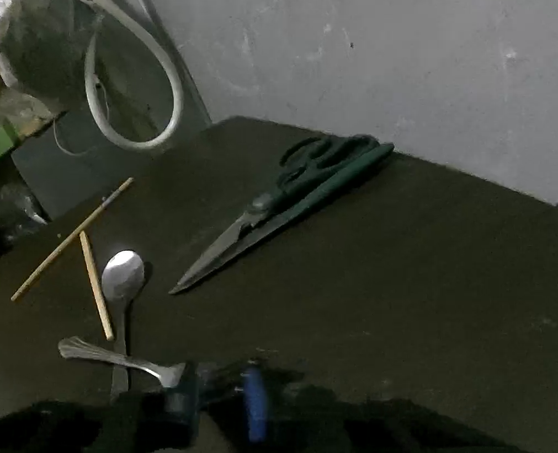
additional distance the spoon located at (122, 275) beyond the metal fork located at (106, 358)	6.7 cm.
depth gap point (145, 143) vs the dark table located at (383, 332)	57.8 cm.
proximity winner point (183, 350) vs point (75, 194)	Point (183, 350).
